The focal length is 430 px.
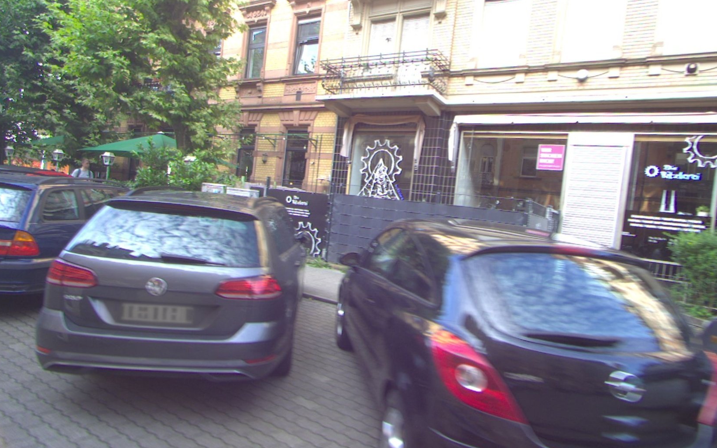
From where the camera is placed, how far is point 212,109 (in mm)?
13970

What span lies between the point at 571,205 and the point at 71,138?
16.5 metres

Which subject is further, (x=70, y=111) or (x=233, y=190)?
(x=70, y=111)

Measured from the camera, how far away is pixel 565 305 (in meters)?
2.17

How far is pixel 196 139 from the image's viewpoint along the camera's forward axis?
12.6m

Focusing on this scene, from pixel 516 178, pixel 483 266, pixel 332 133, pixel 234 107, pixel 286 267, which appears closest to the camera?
pixel 483 266

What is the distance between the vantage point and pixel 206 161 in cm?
1340

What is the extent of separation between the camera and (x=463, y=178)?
11872 mm

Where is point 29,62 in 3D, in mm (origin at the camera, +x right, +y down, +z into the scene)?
(-10892, -5153, 14702)

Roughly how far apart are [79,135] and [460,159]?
14198mm

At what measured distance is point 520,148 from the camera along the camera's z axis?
1554 cm

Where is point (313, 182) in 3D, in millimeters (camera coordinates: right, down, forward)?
(-1483, -1327, 14252)

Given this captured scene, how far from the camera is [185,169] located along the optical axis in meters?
11.1

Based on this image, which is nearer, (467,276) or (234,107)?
(467,276)

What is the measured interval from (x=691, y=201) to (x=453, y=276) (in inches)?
653

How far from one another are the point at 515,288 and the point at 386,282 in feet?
2.91

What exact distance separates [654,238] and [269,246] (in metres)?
9.31

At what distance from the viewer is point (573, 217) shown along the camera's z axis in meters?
10.0

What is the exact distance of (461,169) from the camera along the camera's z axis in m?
11.7

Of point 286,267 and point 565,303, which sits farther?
point 286,267

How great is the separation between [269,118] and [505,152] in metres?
8.58

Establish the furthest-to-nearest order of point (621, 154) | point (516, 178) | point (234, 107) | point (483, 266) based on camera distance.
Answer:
1. point (516, 178)
2. point (234, 107)
3. point (621, 154)
4. point (483, 266)

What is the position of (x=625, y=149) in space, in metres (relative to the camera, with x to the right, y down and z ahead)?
(6.01, -1.61, 9.49)
